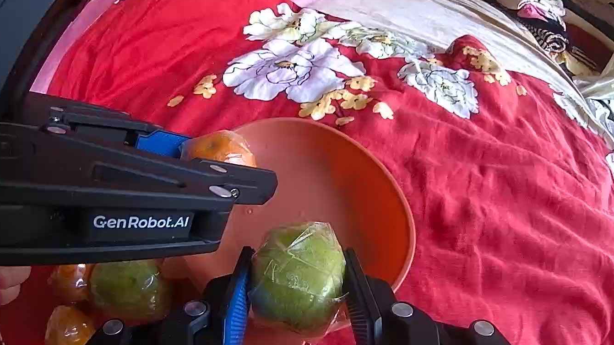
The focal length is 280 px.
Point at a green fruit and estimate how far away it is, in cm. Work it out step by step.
Location: (297, 276)
Endpoints: (252, 270), (342, 280)
Size in pixels = sqrt((342 - 252)^2 + (280 - 270)^2) = 91 px
Actual size: about 3.3 cm
Depth = focal length * actual size / size in pixels = 280 * 3.3 / 91 = 10.2 cm
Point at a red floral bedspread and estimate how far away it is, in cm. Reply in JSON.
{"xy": [529, 231], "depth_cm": 15.5}
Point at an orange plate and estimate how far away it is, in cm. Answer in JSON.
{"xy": [330, 179], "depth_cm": 19.8}
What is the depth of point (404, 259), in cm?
14.0
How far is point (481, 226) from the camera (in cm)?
16.1
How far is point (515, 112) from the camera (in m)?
0.267
